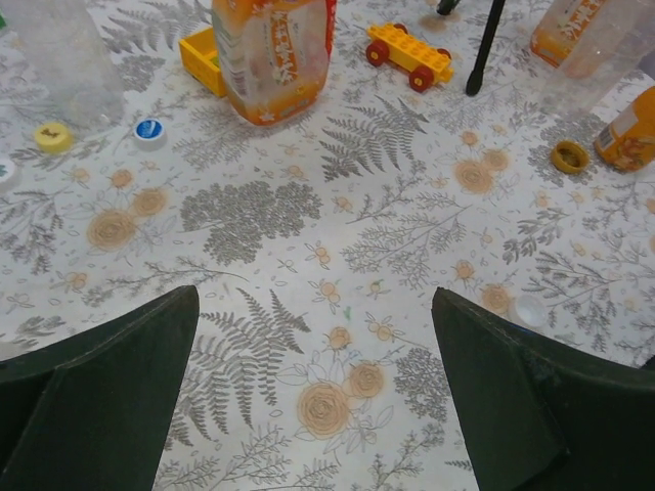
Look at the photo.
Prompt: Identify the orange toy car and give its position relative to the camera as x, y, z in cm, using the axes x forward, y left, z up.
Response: [47.5, -10.6, 23.1]

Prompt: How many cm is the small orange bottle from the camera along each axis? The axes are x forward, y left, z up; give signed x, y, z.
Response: [43.5, -34.1, 12.7]

